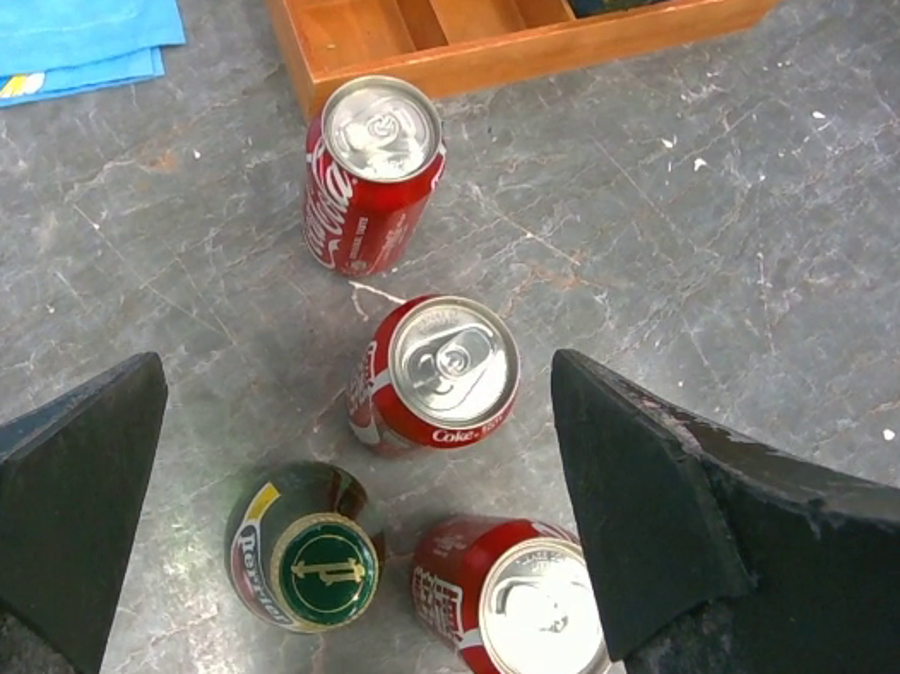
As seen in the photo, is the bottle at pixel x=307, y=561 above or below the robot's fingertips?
The bottle at pixel x=307, y=561 appears below the robot's fingertips in the photo.
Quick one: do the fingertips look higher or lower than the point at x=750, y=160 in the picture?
The fingertips are lower in the picture.
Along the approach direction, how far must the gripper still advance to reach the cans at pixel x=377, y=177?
About 5.4 in along the axis.
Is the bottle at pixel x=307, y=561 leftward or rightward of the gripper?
Left!
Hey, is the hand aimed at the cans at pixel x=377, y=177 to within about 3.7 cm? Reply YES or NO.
NO
